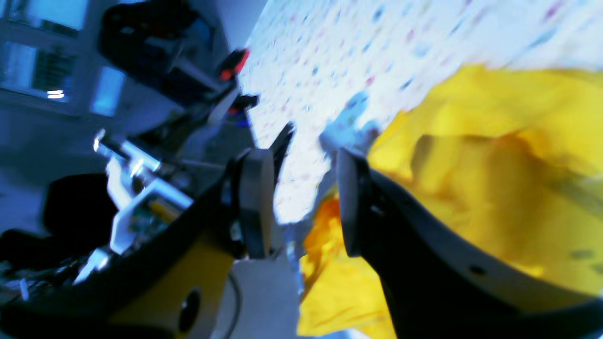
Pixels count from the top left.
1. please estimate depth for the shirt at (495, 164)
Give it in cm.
20.2
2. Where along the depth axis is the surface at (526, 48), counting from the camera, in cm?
19.9
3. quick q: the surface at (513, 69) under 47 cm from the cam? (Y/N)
Y
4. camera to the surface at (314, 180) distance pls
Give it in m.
0.368
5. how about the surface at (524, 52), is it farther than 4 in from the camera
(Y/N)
Y
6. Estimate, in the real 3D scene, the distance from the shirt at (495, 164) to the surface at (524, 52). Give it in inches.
3.6
